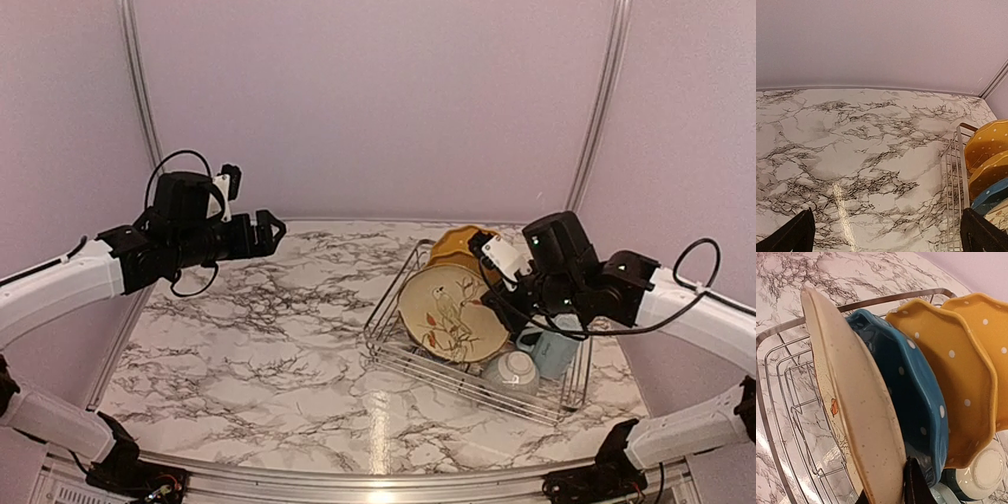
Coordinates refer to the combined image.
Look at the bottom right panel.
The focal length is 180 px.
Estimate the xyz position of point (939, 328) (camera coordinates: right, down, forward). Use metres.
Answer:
(0.055, -0.047, 0.162)

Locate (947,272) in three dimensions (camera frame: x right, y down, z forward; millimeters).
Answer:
(198, -325, 464)

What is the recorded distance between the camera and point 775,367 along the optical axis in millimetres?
287

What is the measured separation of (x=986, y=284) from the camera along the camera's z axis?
40.6cm

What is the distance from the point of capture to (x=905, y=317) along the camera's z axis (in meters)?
0.20

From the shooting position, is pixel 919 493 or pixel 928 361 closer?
pixel 919 493

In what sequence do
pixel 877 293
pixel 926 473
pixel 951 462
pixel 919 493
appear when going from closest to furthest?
pixel 919 493, pixel 926 473, pixel 951 462, pixel 877 293

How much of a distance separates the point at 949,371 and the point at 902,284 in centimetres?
32.1

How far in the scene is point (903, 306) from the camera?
0.18m

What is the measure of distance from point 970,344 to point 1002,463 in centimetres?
18.9

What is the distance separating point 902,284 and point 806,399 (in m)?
0.34

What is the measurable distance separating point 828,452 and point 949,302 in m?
0.28

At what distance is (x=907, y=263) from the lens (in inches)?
17.13

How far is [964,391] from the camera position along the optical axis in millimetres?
153

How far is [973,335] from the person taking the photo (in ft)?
0.40

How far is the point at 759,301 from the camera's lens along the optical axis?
33.0 cm

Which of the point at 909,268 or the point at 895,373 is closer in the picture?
the point at 895,373
